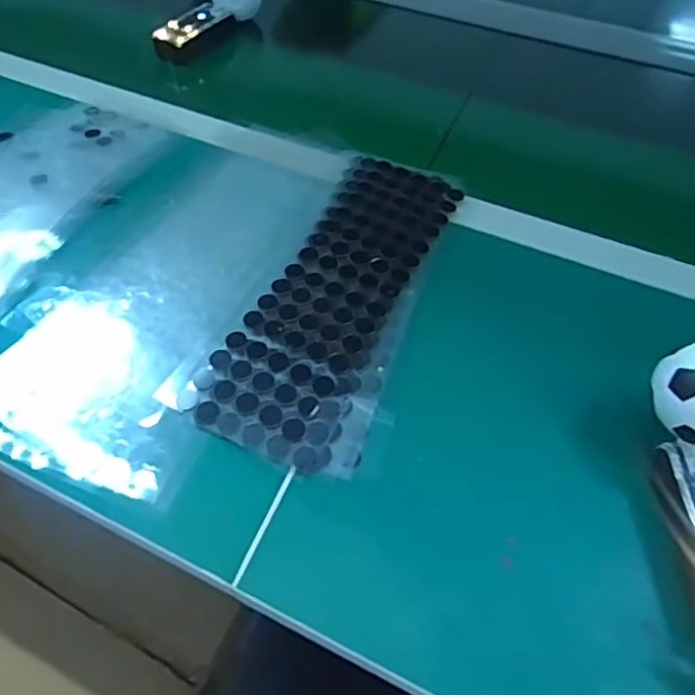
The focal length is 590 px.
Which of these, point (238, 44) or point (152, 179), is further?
point (238, 44)

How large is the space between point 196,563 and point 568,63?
47.57 inches

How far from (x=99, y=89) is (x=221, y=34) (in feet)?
0.605

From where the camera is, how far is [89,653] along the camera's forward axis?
0.639 meters

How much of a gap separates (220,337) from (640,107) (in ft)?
3.595

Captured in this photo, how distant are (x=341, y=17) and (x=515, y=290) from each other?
102.2 centimetres

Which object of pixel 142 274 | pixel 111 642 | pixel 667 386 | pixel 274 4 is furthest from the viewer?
pixel 274 4

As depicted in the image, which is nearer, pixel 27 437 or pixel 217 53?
pixel 27 437

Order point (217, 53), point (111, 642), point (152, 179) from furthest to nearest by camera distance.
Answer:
point (217, 53) > point (111, 642) > point (152, 179)

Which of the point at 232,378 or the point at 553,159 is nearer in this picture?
the point at 232,378

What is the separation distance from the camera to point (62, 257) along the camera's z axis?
46.7 centimetres

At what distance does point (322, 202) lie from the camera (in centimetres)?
52.3

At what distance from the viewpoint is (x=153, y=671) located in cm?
64.2

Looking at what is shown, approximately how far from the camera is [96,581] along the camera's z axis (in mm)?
647

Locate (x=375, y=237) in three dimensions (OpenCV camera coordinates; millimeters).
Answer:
(22, -95, 501)

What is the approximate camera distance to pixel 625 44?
3.415 ft

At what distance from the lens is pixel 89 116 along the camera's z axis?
0.575 metres

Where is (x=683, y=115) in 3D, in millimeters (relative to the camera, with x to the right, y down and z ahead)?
(627, -440, 1117)

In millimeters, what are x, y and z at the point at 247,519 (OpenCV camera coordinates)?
(-62, 103, 369)

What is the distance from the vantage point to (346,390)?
41.5 cm

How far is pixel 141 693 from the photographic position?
635 mm

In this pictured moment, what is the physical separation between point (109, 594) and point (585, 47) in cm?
117.9

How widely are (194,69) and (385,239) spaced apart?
382 millimetres
